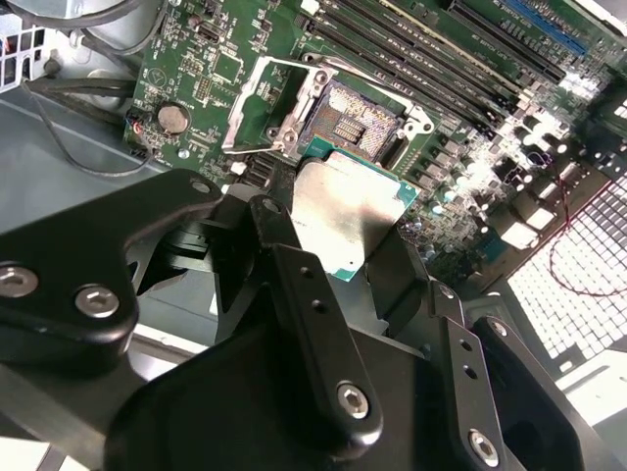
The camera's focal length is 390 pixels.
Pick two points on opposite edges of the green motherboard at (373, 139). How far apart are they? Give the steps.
True size ≈ 30.5 cm
Edges: (146, 139), (567, 139)
Size in pixels = 567 - 146 = 421 px
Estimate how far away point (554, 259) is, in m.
0.274
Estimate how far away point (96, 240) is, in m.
0.073
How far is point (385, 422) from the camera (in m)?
0.072
